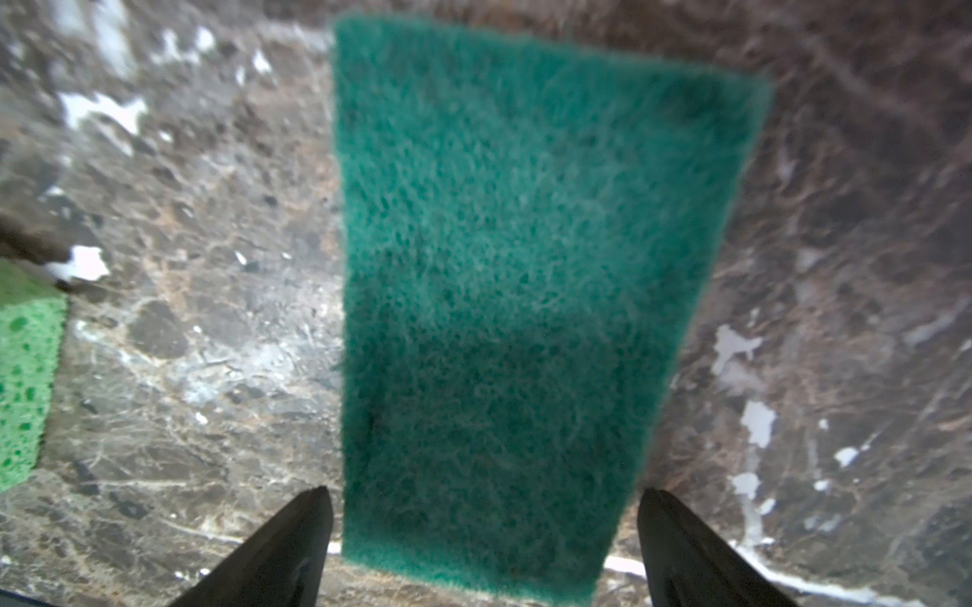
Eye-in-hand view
[request] Determine, in the wrist camera frame, whether the TCP must shift up or down to point straight at the green sponge @ (518, 355).
[reply] up
[request] Tell me how far into the scene the green sponge @ (518, 355) sits, measured from the camera. (in mm) Leave out the unit.
[reply] 69
